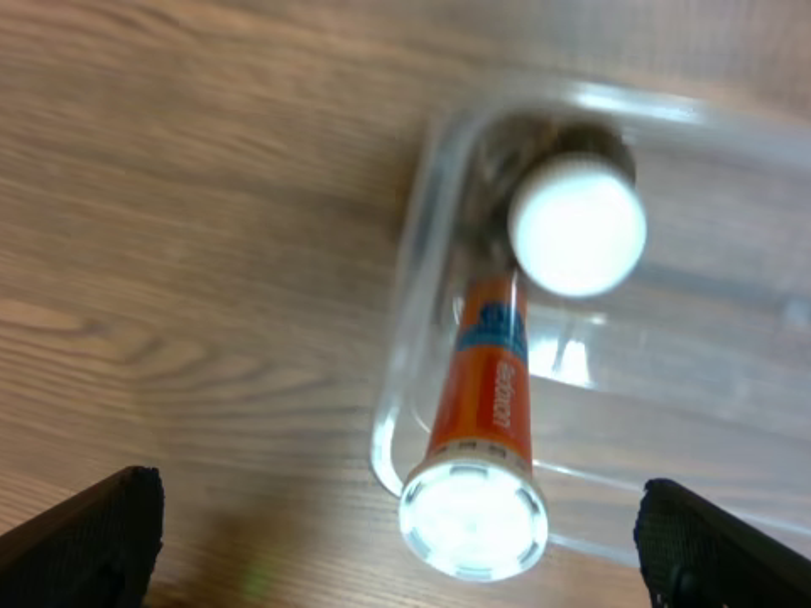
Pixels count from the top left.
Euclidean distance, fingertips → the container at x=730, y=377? 214 millimeters.
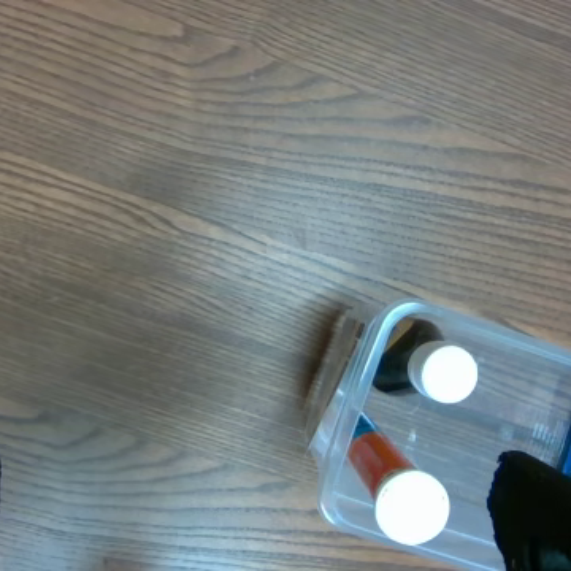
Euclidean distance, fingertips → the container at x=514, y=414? 363 millimeters.
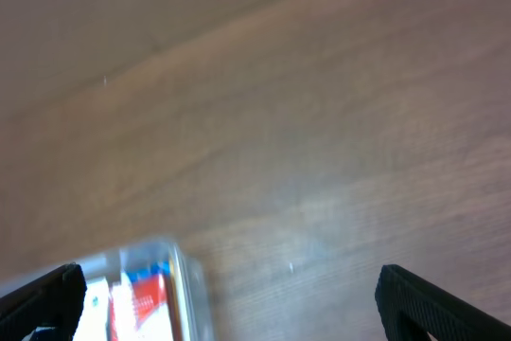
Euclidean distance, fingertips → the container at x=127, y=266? 352 millimeters.
